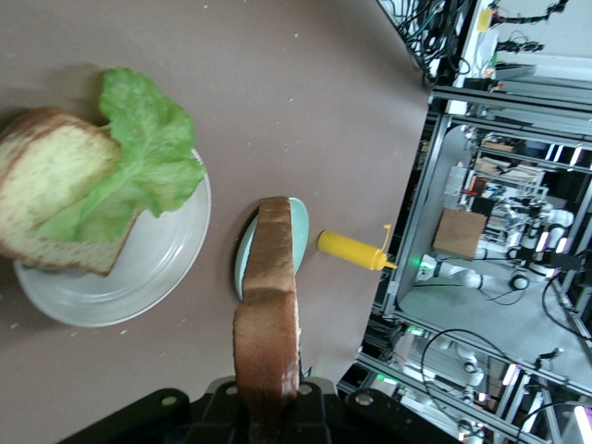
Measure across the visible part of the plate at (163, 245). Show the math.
True size: about 18.5 cm
Edges: (37, 306), (206, 229)
Size in pixels = sqrt((206 - 37)^2 + (306 - 229)^2) = 186 px
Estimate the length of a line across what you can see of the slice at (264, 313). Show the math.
True size: about 1.8 cm
Edges: (235, 314), (297, 313)
Size in pixels = sqrt((297 - 235)^2 + (314 - 313)^2) = 62 px
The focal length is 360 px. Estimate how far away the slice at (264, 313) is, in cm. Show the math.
Distance = focal length * true size / size in pixels = 360 * 1.8 / 62 = 10.5 cm
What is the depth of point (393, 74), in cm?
92.1
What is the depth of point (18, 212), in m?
0.224
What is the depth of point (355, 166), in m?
0.877
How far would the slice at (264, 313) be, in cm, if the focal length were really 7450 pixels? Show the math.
Distance = focal length * true size / size in pixels = 7450 * 1.8 / 62 = 216.3 cm
